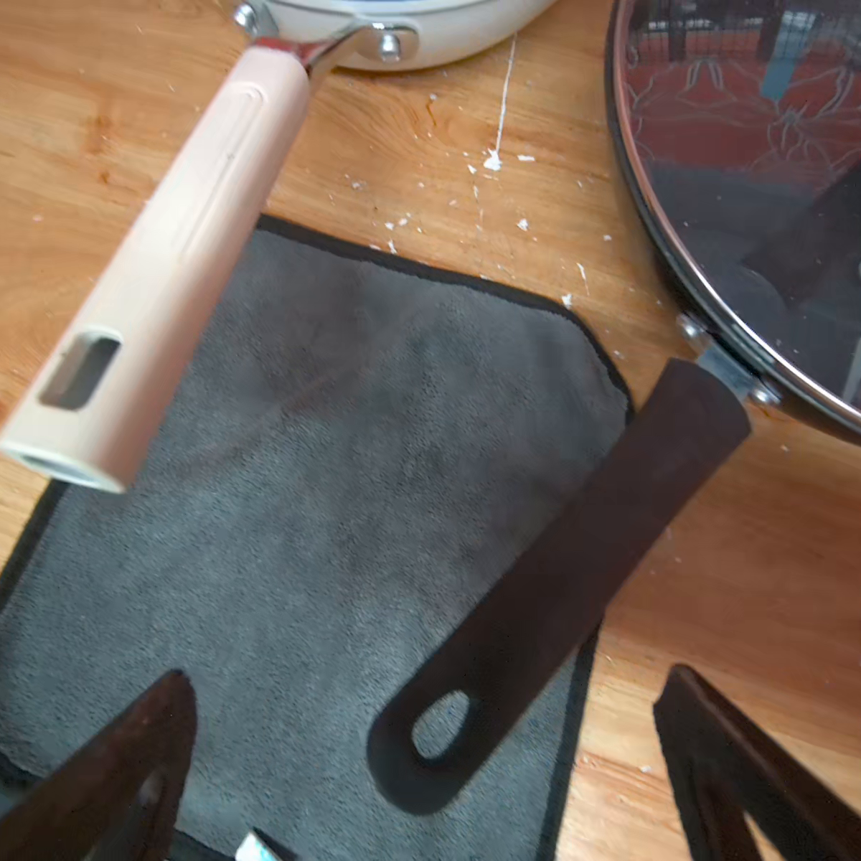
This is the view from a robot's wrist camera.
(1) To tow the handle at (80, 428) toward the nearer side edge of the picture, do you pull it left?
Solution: Yes.
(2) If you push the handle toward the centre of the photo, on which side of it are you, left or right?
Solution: Left.
